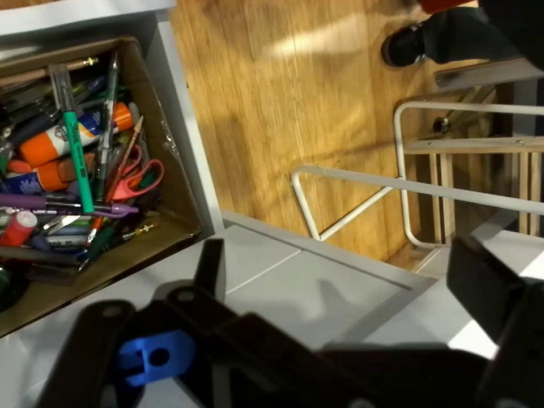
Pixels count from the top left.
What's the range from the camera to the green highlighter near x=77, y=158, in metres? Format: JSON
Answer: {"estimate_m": 0.375}
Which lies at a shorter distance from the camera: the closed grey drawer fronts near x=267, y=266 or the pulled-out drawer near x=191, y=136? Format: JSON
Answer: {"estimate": "closed grey drawer fronts"}
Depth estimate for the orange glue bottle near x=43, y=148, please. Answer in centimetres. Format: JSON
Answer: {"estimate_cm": 36.8}
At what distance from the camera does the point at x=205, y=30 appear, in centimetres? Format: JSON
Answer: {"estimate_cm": 87.4}
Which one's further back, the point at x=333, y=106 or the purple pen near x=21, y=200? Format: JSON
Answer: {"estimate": "point at x=333, y=106"}
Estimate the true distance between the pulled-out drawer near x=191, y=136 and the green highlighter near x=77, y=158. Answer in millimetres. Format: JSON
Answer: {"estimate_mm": 106}
